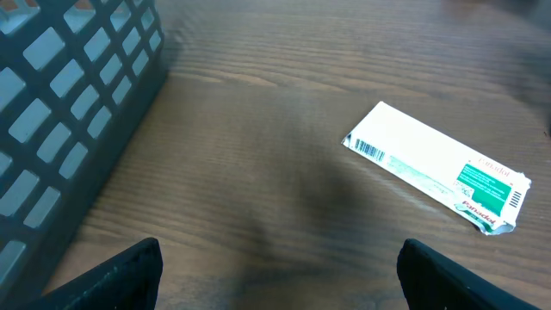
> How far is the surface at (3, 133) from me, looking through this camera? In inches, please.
around 5.8 in
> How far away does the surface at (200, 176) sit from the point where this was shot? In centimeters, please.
around 24.6 cm
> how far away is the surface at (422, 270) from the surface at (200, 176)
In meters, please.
around 0.200 m
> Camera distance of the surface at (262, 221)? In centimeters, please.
around 22.2 cm
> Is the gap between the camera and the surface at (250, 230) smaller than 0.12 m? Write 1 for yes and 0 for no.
0
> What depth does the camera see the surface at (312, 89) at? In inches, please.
around 11.7 in
